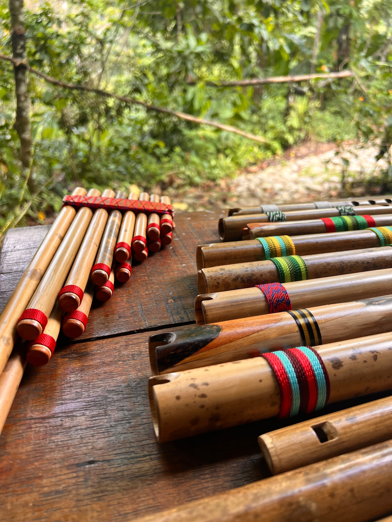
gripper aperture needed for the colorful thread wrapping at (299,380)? 0.034 m
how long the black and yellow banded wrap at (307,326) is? 0.023 m
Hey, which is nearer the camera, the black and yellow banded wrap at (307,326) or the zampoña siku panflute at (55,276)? the black and yellow banded wrap
